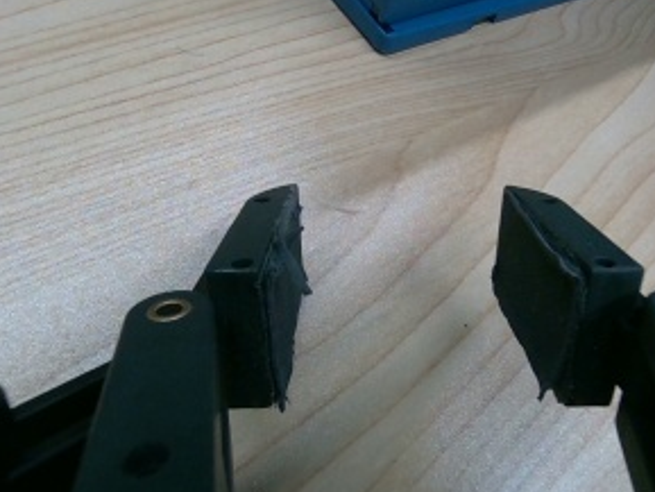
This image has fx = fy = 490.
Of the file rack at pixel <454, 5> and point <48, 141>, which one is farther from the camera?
the file rack at pixel <454, 5>
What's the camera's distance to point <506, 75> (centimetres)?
15.9 centimetres
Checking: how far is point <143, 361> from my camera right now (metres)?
0.064 metres
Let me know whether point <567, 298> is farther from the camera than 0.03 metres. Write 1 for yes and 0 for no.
1
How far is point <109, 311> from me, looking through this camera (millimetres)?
102 millimetres
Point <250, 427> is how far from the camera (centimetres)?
9.6 centimetres
